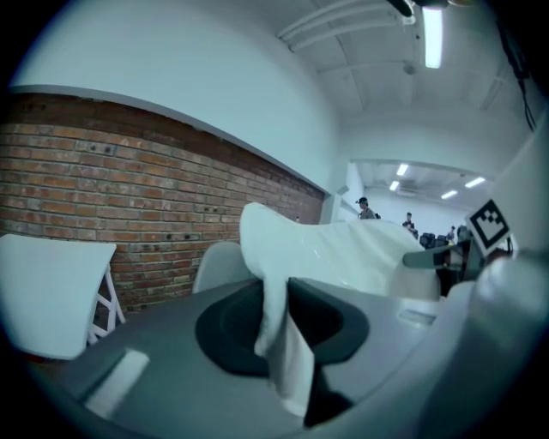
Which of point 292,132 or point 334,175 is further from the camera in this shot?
point 334,175

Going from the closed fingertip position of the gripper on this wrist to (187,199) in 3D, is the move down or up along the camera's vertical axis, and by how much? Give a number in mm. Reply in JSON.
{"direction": "up", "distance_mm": 151}

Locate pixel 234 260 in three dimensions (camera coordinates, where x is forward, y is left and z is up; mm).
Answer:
(763, 259, -276)

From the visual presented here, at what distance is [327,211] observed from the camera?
7.257ft

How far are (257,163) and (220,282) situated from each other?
2.959 ft

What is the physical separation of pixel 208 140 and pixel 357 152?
2.31 m

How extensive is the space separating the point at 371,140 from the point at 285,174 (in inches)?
73.93

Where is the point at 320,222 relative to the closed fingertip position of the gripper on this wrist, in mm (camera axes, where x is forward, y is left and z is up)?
(2161, -794, -62)

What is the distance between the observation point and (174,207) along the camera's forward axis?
61.3 centimetres

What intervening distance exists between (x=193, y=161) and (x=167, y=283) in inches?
30.05

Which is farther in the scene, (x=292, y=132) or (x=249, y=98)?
(x=292, y=132)

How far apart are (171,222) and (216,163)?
45.0cm

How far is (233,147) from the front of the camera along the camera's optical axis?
2.680 ft

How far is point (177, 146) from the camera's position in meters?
0.55

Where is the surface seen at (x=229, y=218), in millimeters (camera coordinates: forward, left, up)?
(903, 338, -15)

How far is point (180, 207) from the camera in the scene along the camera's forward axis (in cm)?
63.9

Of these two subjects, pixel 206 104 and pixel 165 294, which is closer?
pixel 206 104

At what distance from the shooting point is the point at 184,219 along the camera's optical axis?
66.5cm

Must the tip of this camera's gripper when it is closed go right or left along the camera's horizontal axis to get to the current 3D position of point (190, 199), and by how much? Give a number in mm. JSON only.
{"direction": "left", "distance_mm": 510}

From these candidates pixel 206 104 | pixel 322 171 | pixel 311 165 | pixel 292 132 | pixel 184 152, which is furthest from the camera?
pixel 322 171

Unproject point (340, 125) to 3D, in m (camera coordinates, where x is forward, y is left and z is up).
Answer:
(2.081, -1.255, 1.783)

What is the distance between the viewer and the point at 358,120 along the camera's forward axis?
188.8 cm

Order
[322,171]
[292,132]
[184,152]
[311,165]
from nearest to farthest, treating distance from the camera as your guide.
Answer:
1. [184,152]
2. [292,132]
3. [311,165]
4. [322,171]

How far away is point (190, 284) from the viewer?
2.402 ft

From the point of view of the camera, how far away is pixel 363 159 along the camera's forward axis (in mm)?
1896

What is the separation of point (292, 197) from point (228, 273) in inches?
41.19

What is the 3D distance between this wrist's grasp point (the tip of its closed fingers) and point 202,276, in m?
0.64
